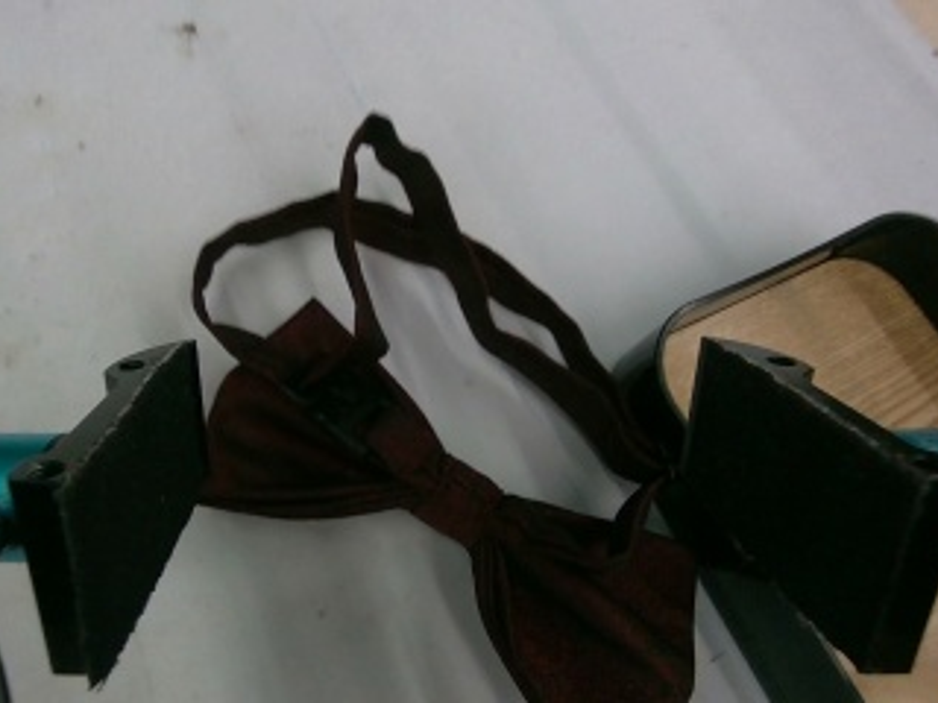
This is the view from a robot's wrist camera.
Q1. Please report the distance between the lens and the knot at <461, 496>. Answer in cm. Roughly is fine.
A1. The knot at <461, 496> sits about 14 centimeters away.

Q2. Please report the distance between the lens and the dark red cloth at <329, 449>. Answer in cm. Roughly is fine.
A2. The dark red cloth at <329, 449> sits about 14 centimeters away.

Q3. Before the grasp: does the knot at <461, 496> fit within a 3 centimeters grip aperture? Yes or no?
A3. Yes

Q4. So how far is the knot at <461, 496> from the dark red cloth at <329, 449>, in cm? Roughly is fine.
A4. The distance is about 3 centimeters.

